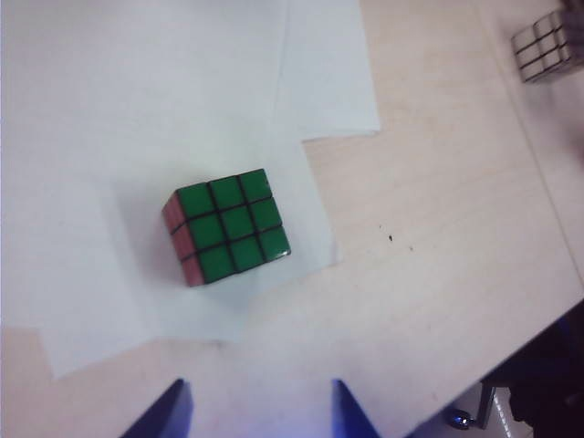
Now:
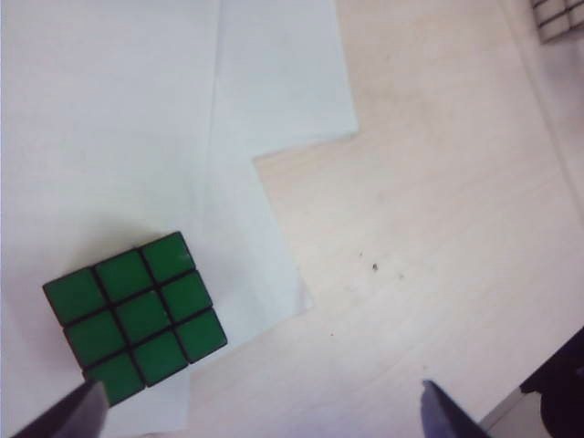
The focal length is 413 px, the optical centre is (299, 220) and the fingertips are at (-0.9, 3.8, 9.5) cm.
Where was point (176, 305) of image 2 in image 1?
[259, 219]
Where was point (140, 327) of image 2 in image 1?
[235, 229]
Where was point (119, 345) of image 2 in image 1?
[221, 239]
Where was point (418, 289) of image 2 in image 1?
[424, 260]
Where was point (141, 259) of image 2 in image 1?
[238, 183]
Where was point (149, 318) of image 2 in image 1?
[241, 224]
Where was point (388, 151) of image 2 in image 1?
[402, 148]
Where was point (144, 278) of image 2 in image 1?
[239, 197]
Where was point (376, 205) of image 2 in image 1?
[393, 189]
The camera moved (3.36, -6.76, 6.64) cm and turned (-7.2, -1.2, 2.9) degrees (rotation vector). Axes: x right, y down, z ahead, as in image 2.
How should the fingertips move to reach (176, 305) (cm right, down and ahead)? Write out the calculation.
Same point in image 1: (259, 219)
Lens distortion: small
Corrected for the turn = (259, 219) rotated by (7.2, 1.2, -2.9) degrees = (266, 169)
Shift in y = 169 - 305 = -136 px
Pixels from centre = 169 - 220 = -51 px
Depth = (focal length * move down - pixels from centre * move ahead) / shift = (413 * (-6.76) - (-51) * 6.64) / (-136) = (-2791.88 - (-338.64)) / (-136) = -2453.24 / (-136) = 18.0 cm
Right of the camera = (x - centre x) * depth / focal length = (176 - 299) * 18.0 / 413 = -5.4 cm
Down from the camera = (y - centre y) * depth / focal length = (305 - 220) * 18.0 / 413 = 3.7 cm
Offset = (right, down, depth) - fingertips = (-5.4, 3.7, 18.0) - (-0.9, 3.8, 9.5) = (-4.5, -0.1, 8.5) cm
Between the fingers? no
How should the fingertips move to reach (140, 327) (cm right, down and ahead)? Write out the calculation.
Same point in image 1: (235, 229)
Lens distortion: small
Corrected for the turn = (235, 229) rotated by (7.2, 1.2, -2.9) degrees = (243, 180)
Shift in y = 180 - 327 = -147 px
Pixels from centre = 180 - 220 = -40 px
Depth = (focal length * move down - pixels from centre * move ahead) / shift = (413 * (-6.76) - (-40) * 6.64) / (-147) = (-2791.88 - (-265.6)) / (-147) = -2526.28 / (-147) = 17.2 cm
Right of the camera = (x - centre x) * depth / focal length = (140 - 299) * 17.2 / 413 = -6.6 cm
Down from the camera = (y - centre y) * depth / focal length = (327 - 220) * 17.2 / 413 = 4.5 cm
Offset = (right, down, depth) - fingertips = (-6.6, 4.5, 17.2) - (-0.9, 3.8, 9.5) = (-5.7, 0.7, 7.7) cm
Between the fingers? no
